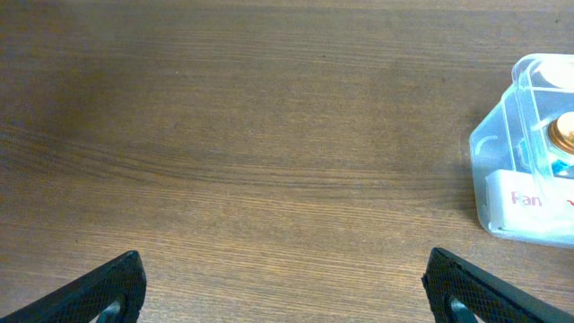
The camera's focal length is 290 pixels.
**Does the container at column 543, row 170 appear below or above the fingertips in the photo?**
above

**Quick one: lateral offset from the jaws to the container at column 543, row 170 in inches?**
6.7 inches right

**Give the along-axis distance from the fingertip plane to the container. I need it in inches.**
~3.9 inches

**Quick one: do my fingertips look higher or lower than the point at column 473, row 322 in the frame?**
higher

